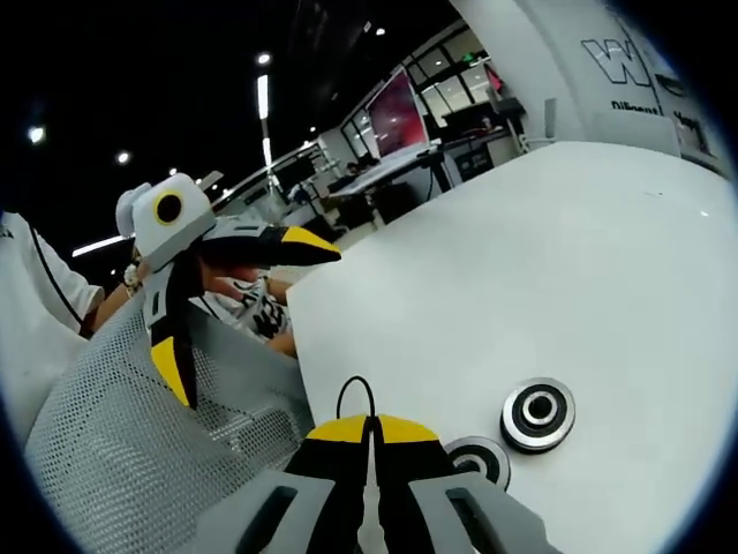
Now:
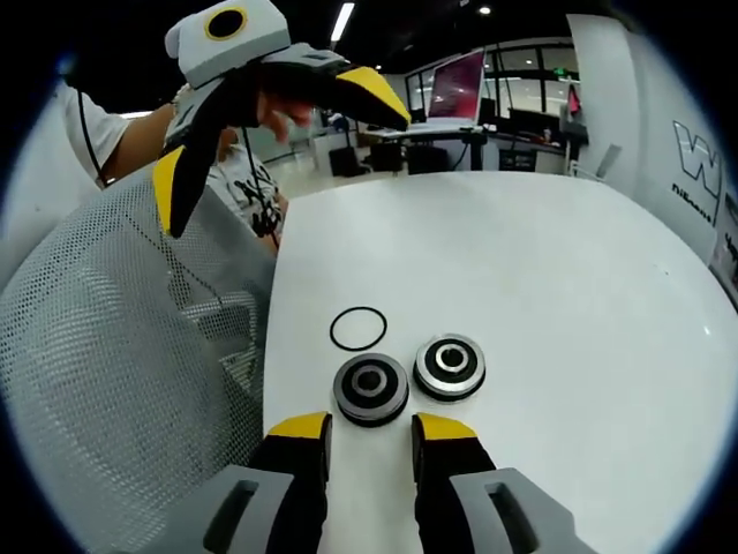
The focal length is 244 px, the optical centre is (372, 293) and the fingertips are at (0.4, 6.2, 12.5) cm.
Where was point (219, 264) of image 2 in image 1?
[238, 382]
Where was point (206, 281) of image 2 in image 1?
[230, 404]
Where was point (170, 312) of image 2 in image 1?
[207, 451]
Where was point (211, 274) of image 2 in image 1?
[232, 393]
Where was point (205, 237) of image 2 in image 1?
[215, 363]
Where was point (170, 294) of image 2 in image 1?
[198, 424]
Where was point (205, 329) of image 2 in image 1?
[245, 448]
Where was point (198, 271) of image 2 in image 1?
[219, 396]
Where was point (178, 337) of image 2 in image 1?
[225, 477]
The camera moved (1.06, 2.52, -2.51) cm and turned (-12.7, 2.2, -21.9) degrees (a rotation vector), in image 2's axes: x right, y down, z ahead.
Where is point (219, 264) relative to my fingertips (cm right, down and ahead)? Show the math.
In image 1: (238, 382)
Lens distortion: too large to triangulate
Depth ≈ 20.5 cm
Right of the camera ≈ -14.9 cm
Down from the camera ≈ -2.8 cm
Offset = (right, down, depth) - fingertips = (-14.9, -2.8, 20.5) - (0.4, 6.2, 12.5) = (-15.3, -9.0, 8.0) cm
Between the fingers? no
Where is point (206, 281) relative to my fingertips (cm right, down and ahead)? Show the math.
In image 1: (230, 404)
Lens distortion: too large to triangulate
Depth ≈ 18.4 cm
Right of the camera ≈ -14.9 cm
Down from the camera ≈ -1.1 cm
Offset = (right, down, depth) - fingertips = (-14.9, -1.1, 18.4) - (0.4, 6.2, 12.5) = (-15.3, -7.3, 5.9) cm
Between the fingers? no
